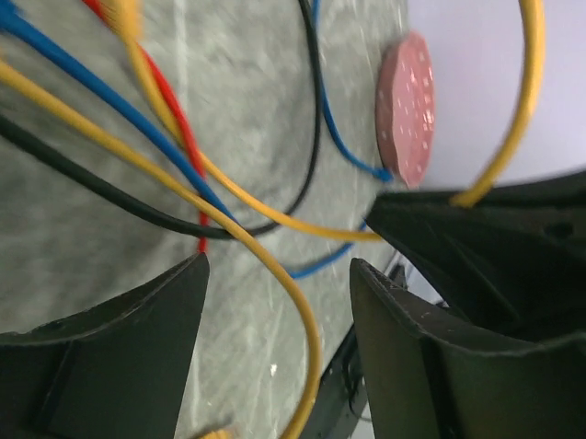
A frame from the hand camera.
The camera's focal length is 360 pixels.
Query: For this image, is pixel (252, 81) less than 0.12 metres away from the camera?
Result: no
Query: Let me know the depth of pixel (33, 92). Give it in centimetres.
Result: Looks like 13.2 centimetres.
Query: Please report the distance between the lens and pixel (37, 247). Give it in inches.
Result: 5.6 inches.
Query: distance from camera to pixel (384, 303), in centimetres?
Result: Approximately 9.6 centimetres.
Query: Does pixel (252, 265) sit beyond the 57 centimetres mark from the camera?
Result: no
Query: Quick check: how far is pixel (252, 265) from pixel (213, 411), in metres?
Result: Best guess: 0.099 metres.
